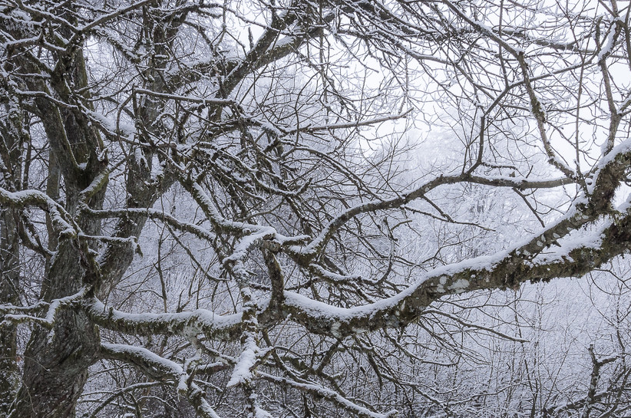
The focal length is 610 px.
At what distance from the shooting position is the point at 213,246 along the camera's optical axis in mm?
4204

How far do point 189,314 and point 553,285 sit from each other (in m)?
12.9

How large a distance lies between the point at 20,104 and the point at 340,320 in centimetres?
306

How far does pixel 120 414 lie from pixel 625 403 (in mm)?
6029

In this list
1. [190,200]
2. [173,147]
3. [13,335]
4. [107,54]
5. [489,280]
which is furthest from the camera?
[190,200]

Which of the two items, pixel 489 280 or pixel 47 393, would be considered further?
pixel 47 393

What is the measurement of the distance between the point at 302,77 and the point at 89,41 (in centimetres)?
234

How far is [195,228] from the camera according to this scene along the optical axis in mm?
4316

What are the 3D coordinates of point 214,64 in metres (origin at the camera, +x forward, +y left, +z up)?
(4.71, 0.78, 1.08)

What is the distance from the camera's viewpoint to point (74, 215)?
488cm

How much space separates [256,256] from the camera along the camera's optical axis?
25.3ft

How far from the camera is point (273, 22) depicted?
351 centimetres

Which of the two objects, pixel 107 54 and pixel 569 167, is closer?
pixel 569 167

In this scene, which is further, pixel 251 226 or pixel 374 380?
pixel 374 380

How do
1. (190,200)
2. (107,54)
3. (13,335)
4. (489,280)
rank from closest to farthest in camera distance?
(489,280) → (13,335) → (107,54) → (190,200)

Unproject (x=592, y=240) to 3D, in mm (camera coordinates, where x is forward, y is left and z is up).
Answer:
(2879, -1280, -157)

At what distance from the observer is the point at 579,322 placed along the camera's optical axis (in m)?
14.0

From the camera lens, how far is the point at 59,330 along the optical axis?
16.5 ft

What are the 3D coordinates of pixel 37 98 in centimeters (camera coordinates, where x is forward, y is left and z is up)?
(483, 221, 86)

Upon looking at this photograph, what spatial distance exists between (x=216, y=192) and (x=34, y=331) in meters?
2.22

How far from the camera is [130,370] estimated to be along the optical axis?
8.16 meters

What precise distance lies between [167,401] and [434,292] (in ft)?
15.3

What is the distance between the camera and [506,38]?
3.84 m
